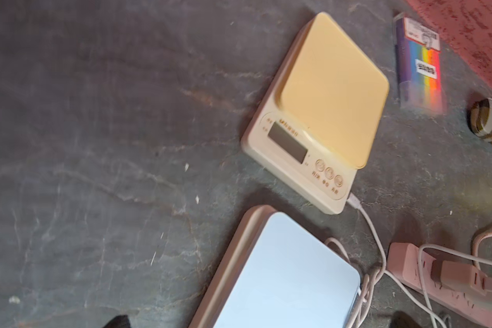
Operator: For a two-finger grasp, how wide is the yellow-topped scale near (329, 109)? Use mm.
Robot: 135 millimetres
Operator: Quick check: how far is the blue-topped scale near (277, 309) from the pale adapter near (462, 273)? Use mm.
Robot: 243 millimetres
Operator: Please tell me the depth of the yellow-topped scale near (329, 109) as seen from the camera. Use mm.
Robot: 277 millimetres
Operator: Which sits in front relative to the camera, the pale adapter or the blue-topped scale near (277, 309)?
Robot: The blue-topped scale
